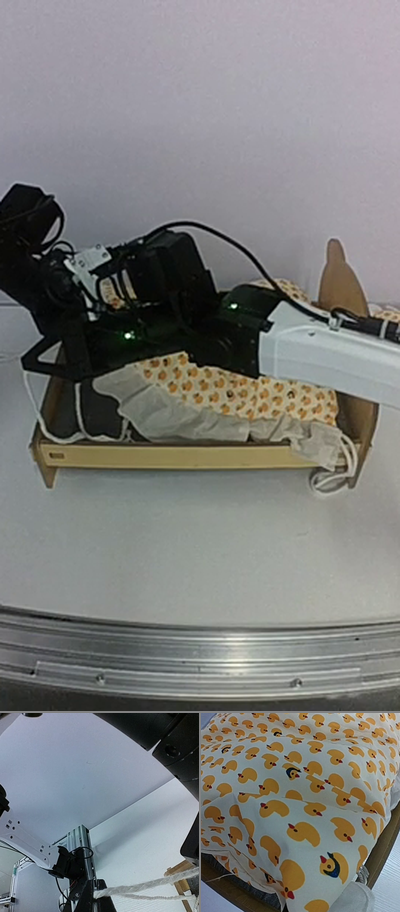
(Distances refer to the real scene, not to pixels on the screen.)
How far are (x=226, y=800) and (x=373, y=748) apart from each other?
172mm

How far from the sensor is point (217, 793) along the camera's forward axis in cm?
15.0

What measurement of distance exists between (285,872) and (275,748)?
0.414ft

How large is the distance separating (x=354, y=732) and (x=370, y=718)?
0.035m

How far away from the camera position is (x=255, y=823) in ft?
0.405

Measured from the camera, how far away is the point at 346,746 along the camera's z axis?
0.160 metres

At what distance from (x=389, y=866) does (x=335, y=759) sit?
10.67 inches

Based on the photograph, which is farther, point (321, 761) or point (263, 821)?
point (321, 761)

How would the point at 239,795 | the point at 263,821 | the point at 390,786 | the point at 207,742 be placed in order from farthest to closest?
the point at 207,742 > the point at 390,786 > the point at 239,795 > the point at 263,821

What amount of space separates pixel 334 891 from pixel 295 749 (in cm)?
13.1

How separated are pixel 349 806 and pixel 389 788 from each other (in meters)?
0.087

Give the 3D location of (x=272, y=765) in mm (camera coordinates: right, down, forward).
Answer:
(-26, -45, 156)

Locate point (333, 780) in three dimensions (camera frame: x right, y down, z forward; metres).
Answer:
(0.030, -0.029, 0.149)

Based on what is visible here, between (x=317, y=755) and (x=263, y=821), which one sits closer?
(x=263, y=821)

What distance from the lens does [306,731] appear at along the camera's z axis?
19.0cm

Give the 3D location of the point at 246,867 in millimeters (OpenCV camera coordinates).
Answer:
(-59, 60, 172)

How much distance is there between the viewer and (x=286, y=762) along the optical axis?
15.6 cm

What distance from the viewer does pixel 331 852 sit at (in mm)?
99

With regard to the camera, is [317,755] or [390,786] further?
[390,786]

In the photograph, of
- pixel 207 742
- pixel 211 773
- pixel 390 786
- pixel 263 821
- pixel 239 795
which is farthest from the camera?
pixel 207 742

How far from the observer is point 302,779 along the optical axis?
0.490 feet

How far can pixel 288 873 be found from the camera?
8.7 cm

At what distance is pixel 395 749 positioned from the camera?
0.194 metres
